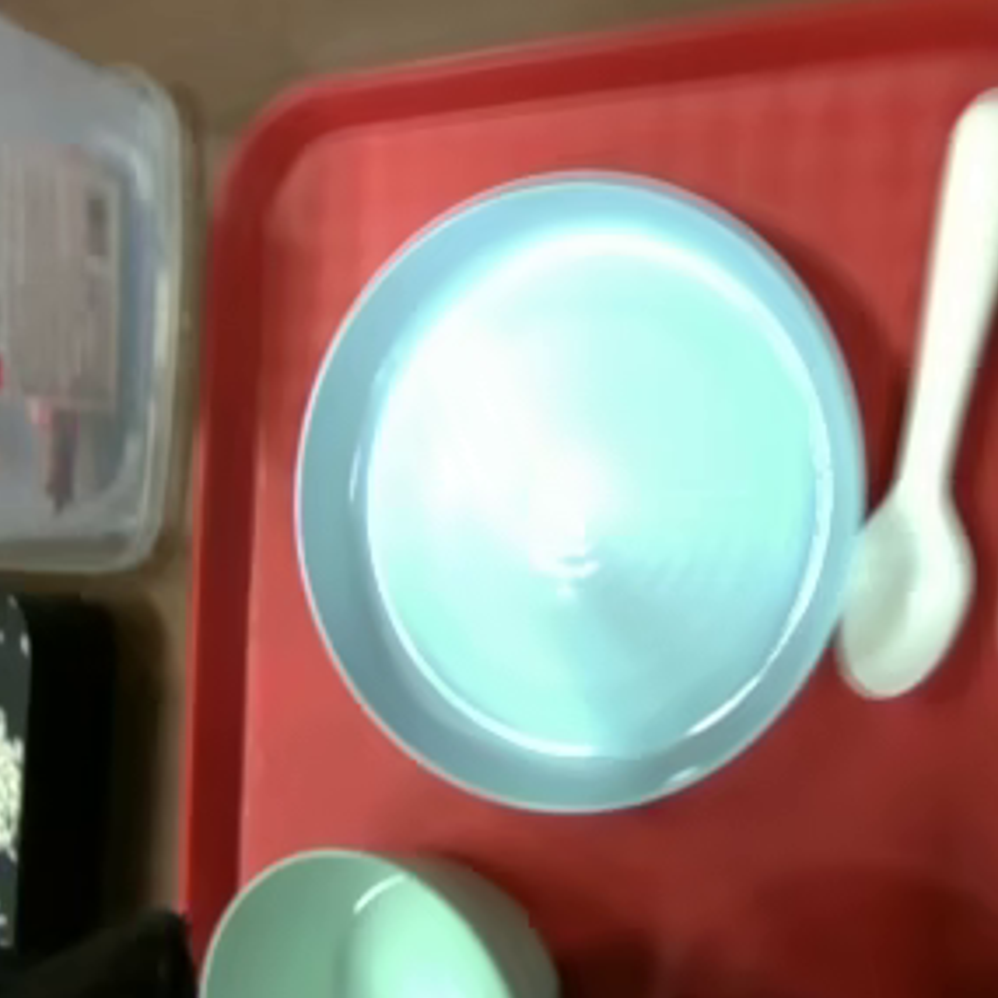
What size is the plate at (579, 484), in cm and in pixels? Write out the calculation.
Physical size ≈ 18.6 cm
Opposite edges: (581, 176), (581, 810)
Size in pixels = 810 - 176 = 634 px
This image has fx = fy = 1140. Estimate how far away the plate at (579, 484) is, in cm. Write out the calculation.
Distance from the camera = focal length · physical size / size in pixels = 1140 · 18.6 / 634 = 33.4 cm
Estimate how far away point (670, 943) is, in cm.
33.6
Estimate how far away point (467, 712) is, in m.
0.362
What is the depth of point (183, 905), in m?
0.399
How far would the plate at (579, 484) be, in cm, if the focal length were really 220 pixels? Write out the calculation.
Distance from the camera = focal length · physical size / size in pixels = 220 · 18.6 / 634 = 6.5 cm
